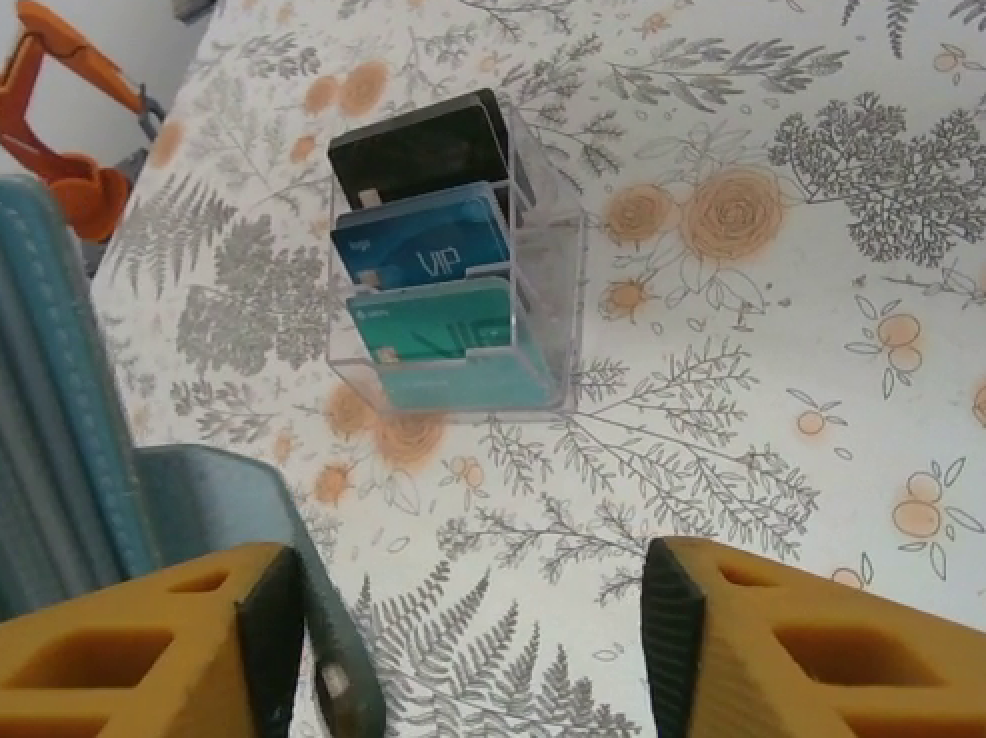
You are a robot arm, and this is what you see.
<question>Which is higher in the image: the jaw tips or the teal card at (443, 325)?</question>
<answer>the teal card at (443, 325)</answer>
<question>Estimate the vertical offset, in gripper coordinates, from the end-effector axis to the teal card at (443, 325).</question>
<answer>down by 8.8 cm</answer>
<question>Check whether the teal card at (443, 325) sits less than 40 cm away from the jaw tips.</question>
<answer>yes</answer>
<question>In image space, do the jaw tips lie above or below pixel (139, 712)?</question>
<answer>above</answer>
